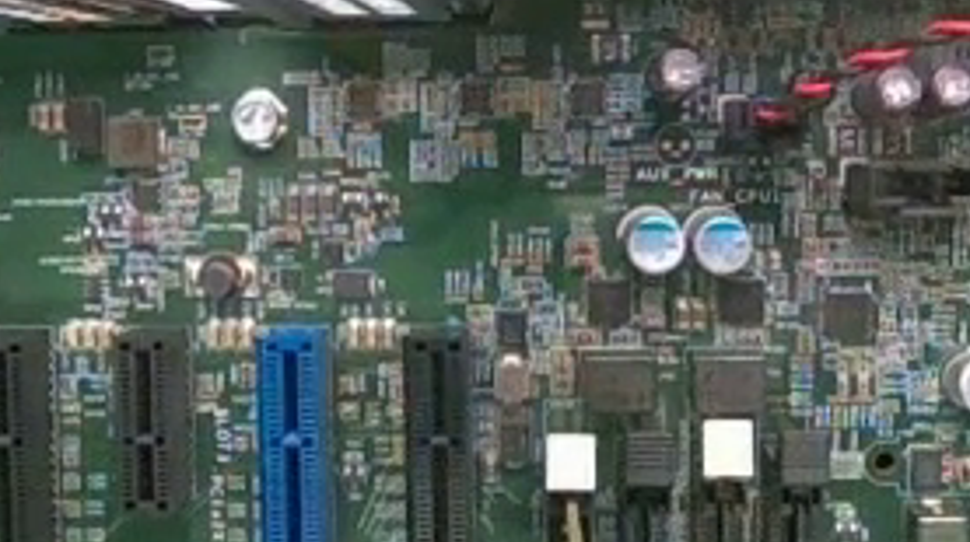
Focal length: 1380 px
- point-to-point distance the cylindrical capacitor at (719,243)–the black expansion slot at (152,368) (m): 0.08
